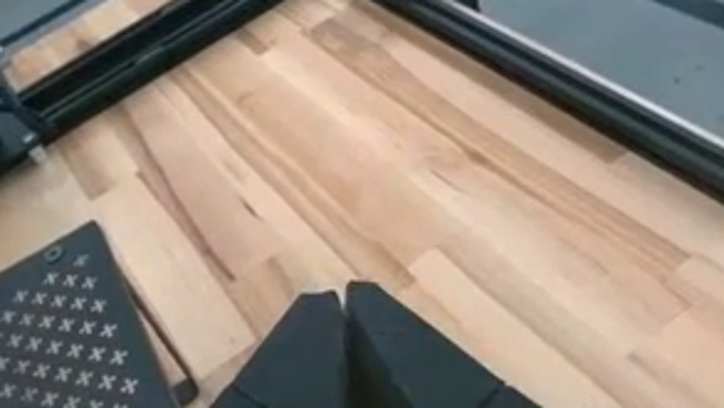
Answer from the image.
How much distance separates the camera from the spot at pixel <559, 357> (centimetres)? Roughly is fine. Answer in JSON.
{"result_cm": 43}

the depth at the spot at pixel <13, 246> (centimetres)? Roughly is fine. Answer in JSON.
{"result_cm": 59}

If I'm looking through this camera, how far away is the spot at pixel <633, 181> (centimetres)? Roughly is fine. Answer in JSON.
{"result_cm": 50}

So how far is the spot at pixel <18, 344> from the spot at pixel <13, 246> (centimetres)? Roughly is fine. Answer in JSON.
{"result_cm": 28}

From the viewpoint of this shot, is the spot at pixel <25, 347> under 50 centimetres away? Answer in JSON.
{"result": true}

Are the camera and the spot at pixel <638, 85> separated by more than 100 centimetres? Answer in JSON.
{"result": true}

